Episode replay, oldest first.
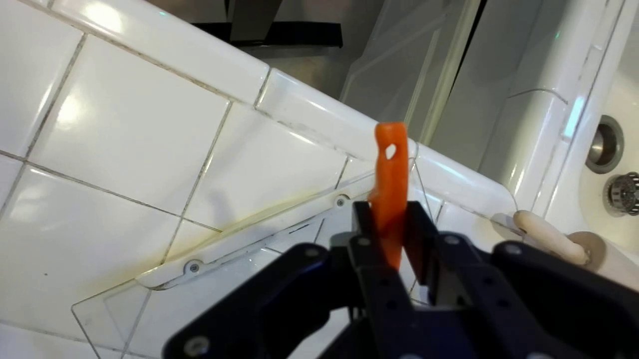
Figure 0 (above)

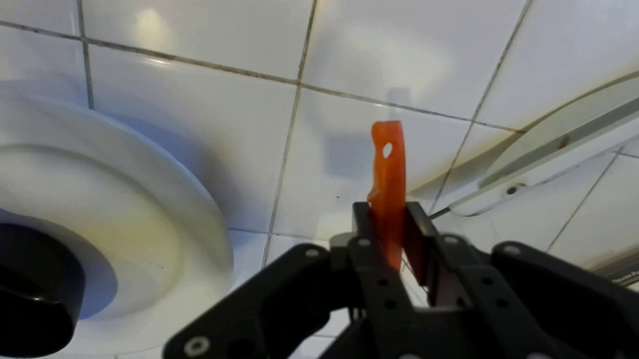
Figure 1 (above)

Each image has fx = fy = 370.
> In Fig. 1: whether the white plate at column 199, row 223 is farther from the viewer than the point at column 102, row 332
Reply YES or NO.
NO
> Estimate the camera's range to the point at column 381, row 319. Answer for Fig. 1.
about 8.3 cm
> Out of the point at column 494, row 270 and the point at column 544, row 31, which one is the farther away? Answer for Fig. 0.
the point at column 544, row 31
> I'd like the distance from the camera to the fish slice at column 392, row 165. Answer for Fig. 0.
about 15.6 cm
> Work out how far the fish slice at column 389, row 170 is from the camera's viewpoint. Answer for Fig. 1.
about 15.9 cm
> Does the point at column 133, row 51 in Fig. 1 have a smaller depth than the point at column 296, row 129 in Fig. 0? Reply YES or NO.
YES
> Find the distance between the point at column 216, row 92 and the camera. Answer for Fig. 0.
about 29.5 cm
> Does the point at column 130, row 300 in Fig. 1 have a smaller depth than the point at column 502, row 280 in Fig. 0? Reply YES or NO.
NO
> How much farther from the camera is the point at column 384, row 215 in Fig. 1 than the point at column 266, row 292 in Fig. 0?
5.8 cm
